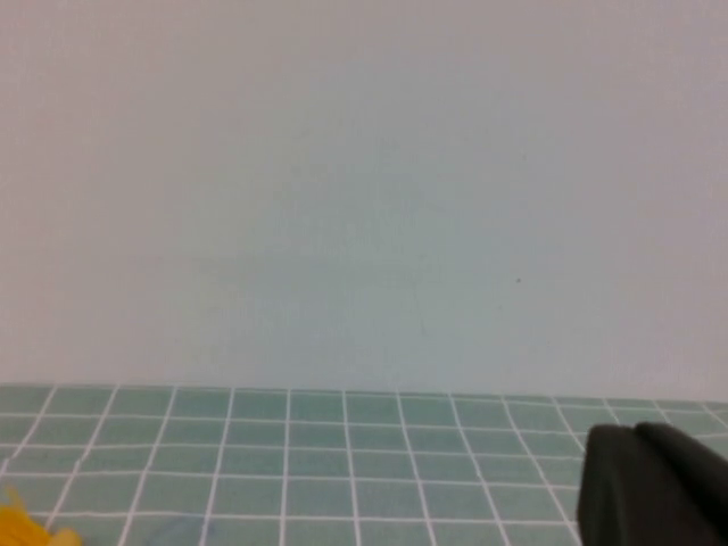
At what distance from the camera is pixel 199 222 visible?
51.5 cm

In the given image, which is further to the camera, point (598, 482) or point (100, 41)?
point (100, 41)

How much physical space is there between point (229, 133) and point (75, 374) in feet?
0.76

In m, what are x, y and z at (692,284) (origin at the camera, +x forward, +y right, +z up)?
(0.571, 0.271, 0.002)

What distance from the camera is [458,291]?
555 mm

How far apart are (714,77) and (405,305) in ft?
0.93

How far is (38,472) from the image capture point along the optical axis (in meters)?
0.45

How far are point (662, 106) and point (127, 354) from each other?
449 millimetres

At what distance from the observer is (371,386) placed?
58.1cm

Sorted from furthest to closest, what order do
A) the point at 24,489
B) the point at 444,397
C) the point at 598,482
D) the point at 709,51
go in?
the point at 444,397, the point at 709,51, the point at 24,489, the point at 598,482

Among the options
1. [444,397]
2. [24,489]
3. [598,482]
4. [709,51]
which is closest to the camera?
[598,482]

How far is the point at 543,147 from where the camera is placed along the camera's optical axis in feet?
1.69

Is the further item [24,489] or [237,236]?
[237,236]

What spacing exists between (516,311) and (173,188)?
28.7 centimetres

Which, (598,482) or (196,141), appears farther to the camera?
(196,141)

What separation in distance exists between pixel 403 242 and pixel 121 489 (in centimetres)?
26.3

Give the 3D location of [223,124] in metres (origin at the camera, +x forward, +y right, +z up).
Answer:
(0.489, -0.098, 0.116)

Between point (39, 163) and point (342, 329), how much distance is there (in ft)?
0.83

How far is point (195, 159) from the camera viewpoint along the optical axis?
0.50 meters

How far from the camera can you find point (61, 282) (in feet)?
1.72

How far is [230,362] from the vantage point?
0.56 meters

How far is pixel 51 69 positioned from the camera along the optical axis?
0.47m

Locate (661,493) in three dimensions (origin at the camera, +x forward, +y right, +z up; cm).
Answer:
(9.2, 3.9, -2.7)
